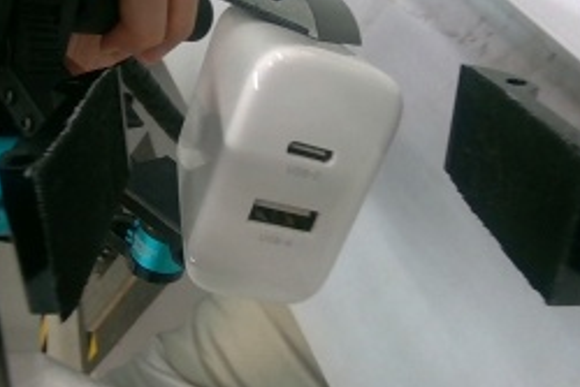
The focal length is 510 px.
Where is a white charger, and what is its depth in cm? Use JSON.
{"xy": [293, 112], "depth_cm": 8.3}
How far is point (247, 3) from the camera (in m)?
0.10
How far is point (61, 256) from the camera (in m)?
0.08
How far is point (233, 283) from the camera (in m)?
0.10
